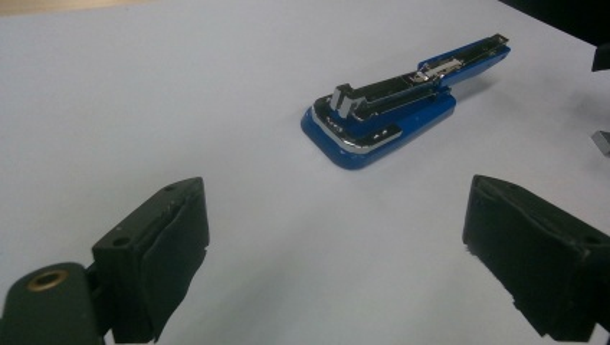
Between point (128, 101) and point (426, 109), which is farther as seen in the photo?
point (426, 109)

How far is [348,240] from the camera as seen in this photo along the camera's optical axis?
17.1cm

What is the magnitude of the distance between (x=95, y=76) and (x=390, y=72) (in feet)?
0.79

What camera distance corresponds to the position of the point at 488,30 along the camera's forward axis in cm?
39.7

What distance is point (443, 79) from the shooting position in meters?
0.24

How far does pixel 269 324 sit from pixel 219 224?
2.19 inches

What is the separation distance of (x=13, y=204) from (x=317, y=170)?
15.8 centimetres

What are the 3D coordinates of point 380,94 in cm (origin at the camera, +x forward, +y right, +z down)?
(21.1, 5.1, -5.3)

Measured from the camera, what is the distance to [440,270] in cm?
16.9

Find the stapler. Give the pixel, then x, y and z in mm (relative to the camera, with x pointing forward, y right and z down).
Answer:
(389, 114), at (223, 60, -42)

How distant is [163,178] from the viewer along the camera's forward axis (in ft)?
0.57

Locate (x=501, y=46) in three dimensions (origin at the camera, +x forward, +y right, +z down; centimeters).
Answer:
(28.1, 17.8, -11.5)

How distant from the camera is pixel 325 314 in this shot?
0.475 ft

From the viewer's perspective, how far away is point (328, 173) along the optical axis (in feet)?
0.65

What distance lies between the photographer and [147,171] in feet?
0.58

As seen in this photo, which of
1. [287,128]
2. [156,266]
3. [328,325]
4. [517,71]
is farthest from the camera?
[517,71]

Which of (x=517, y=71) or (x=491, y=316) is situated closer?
(x=491, y=316)

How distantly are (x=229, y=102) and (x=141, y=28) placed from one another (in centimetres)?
12.0
